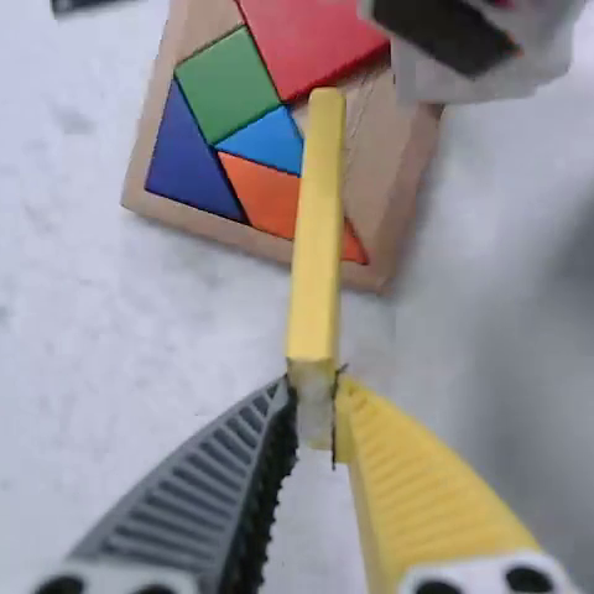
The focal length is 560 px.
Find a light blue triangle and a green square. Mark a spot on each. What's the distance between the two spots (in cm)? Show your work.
Light blue triangle: at (265, 140), depth ≈ 23.2 cm
Green square: at (227, 83), depth ≈ 23.4 cm
Offset across the image ≈ 2.9 cm
Depth offset = 23.4 − 23.2 = 0.2 cm
Total distance = √(offset across the image² + depth offset²) = √(2.9² + 0.2²) = 2.9 cm
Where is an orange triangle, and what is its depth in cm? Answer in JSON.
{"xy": [281, 199], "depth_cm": 23.2}
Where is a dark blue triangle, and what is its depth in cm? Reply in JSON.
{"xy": [186, 160], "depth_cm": 24.0}
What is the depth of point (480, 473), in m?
0.229
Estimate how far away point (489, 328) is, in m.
0.224
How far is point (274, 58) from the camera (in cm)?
22.6
